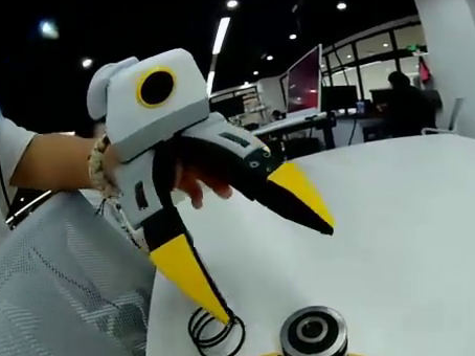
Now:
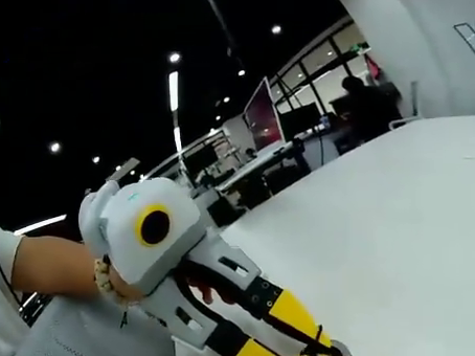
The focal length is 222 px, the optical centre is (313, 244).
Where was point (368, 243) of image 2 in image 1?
[380, 228]
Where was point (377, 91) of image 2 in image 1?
[420, 95]
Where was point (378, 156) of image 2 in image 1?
[406, 153]
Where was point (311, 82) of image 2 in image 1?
[358, 66]
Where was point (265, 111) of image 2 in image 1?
[306, 78]
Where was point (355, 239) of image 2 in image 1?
[367, 220]
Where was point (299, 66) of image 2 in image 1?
[351, 47]
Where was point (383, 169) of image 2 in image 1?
[409, 166]
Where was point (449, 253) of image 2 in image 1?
[458, 263]
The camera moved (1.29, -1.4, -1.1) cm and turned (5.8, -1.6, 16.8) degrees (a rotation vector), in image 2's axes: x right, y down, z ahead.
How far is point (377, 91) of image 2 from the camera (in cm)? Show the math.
In image 1: (420, 95)
Lens distortion: too large to triangulate
Estimated depth ≈ 167.6 cm
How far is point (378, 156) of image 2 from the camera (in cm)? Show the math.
In image 1: (406, 153)
Lens distortion: too large to triangulate
Estimated depth ≈ 50.4 cm
